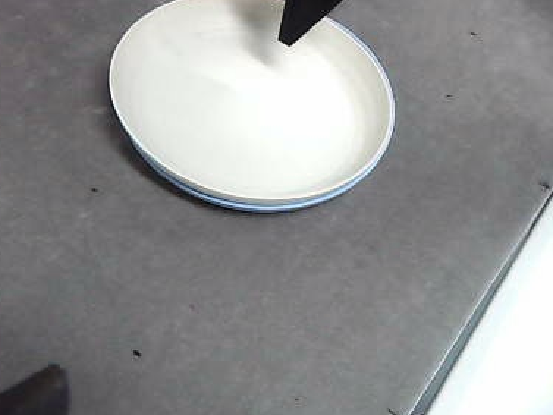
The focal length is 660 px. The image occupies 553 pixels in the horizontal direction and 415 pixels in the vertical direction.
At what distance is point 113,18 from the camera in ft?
1.813

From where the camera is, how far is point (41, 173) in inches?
18.35

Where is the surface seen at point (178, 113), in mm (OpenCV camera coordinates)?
(-72, -69, 496)

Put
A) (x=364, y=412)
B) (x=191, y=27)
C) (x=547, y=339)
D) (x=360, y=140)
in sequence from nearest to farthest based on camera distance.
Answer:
(x=364, y=412), (x=547, y=339), (x=360, y=140), (x=191, y=27)

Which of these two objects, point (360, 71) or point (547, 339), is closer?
point (547, 339)

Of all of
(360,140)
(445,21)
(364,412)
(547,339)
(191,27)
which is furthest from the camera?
(445,21)

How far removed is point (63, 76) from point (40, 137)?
0.193 ft

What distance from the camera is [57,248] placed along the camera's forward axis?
43.7cm

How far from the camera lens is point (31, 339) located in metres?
0.405

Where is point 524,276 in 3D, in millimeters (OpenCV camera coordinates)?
(173, 48, 455)

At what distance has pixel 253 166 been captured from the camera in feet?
1.564

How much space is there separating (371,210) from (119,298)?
183mm

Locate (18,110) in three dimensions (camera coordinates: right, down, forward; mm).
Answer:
(-184, -69, 494)

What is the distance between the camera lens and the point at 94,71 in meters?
0.521

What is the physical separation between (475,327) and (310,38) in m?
0.263

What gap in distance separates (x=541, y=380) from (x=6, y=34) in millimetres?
463

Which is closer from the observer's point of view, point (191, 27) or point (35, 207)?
point (35, 207)

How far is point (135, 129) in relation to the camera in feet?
1.567

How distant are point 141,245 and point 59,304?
0.062 meters

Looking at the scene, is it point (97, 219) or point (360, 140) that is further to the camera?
point (360, 140)

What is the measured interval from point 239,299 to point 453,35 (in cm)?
31.5

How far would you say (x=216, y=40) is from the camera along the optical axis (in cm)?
53.7

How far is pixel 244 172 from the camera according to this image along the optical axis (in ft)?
1.554
